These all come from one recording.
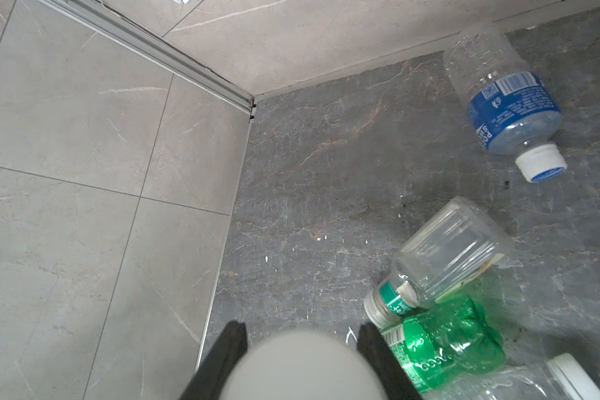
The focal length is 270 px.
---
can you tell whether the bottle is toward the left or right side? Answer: right
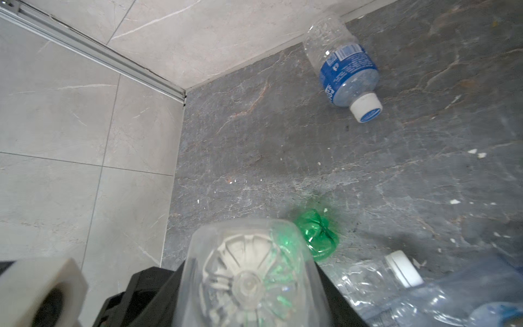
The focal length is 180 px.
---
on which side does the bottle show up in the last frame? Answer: right
